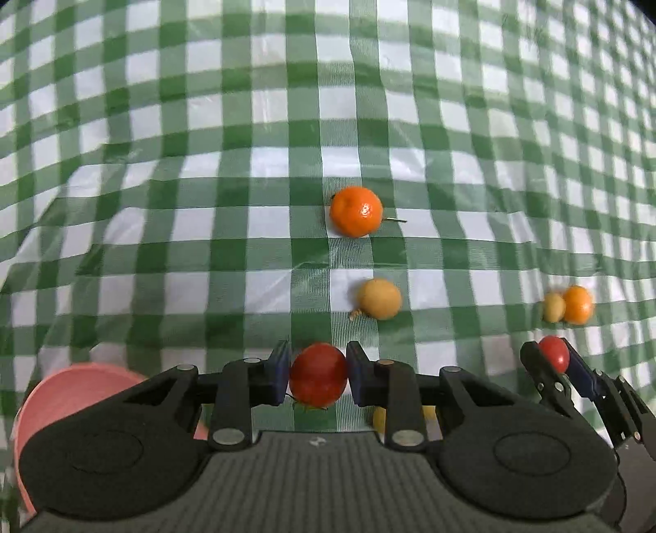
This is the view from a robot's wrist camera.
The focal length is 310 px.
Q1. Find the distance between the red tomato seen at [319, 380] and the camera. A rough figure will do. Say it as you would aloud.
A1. One hundred twenty-seven millimetres.

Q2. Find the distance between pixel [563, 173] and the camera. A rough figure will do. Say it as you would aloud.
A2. Two hundred sixty-five millimetres.

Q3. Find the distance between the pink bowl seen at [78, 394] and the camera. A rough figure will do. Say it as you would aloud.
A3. One hundred fifty-seven millimetres.

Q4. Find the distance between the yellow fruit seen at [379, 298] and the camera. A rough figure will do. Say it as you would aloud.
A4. Two hundred nine millimetres.

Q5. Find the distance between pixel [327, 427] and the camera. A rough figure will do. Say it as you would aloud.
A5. One hundred eighty-eight millimetres.

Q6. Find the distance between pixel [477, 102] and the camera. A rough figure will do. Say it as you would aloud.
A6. Two hundred sixty-two millimetres.

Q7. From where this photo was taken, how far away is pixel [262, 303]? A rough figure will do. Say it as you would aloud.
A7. Two hundred fifteen millimetres.

